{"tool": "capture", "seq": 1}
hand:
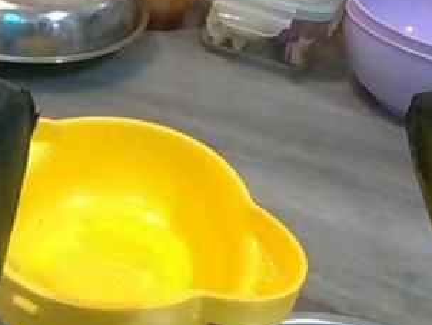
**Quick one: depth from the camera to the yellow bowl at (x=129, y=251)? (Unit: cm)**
~25.4 cm.

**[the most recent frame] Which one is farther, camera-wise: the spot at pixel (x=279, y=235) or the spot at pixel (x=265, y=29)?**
The spot at pixel (x=265, y=29).

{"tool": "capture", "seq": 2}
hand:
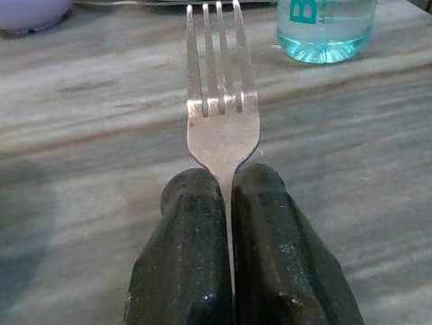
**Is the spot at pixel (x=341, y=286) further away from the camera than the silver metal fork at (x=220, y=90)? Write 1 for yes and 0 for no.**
0

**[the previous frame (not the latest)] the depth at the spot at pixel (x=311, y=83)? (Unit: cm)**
~45.1 cm.

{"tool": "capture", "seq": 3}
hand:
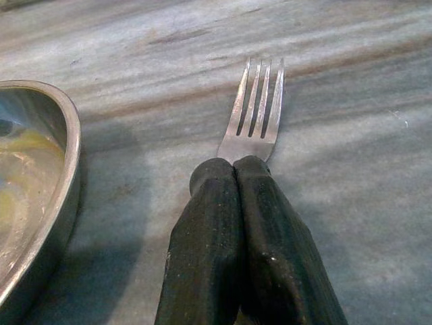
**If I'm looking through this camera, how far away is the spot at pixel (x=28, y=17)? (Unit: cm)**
~30.5 cm.

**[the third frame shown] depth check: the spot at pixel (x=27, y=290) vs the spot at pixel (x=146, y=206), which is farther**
The spot at pixel (x=146, y=206).

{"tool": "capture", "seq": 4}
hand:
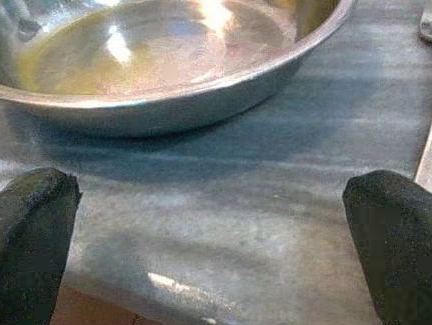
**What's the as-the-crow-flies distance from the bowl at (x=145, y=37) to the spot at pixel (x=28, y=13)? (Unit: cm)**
~5.6 cm.

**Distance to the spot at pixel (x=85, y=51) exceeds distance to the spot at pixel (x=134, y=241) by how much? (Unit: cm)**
~8.1 cm.

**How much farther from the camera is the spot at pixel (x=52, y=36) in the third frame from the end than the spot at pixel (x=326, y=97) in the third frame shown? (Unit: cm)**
23.9 cm.

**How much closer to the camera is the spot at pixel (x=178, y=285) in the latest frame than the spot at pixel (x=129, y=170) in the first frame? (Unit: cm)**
16.2 cm.

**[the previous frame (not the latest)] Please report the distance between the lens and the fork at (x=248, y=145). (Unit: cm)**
~11.6 cm.

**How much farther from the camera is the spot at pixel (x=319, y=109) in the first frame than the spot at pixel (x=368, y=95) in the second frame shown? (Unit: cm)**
19.8 cm.

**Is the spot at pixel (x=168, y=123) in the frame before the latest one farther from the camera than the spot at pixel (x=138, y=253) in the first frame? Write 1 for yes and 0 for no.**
0

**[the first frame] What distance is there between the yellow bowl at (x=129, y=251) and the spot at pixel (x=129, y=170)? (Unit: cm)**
~3.6 cm.

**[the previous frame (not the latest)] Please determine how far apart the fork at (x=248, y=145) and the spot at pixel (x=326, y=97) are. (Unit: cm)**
~4.4 cm.

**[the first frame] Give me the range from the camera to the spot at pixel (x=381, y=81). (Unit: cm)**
~40.1 cm.

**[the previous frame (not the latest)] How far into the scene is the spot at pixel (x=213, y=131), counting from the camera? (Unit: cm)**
~12.6 cm.

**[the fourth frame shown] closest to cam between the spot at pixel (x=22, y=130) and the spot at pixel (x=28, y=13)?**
The spot at pixel (x=22, y=130).

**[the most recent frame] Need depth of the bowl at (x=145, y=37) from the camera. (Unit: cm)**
~19.9 cm.

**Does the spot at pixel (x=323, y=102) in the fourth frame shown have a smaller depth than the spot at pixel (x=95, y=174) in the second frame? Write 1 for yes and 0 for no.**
1

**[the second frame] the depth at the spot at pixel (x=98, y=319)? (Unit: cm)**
~12.6 cm.

